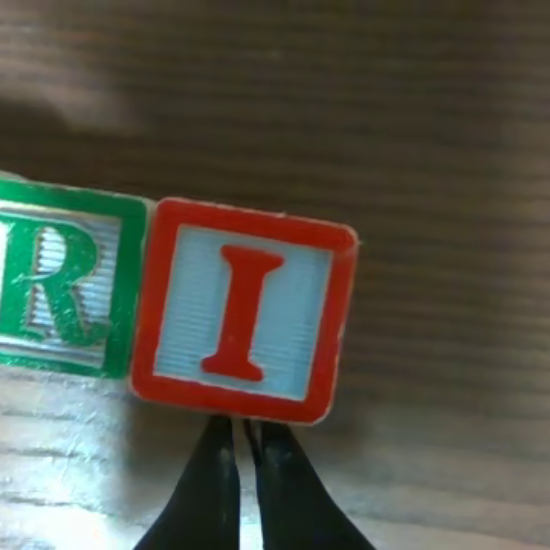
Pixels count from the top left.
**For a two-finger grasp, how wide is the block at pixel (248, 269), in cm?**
2.9 centimetres

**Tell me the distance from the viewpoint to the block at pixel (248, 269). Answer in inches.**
2.8 inches

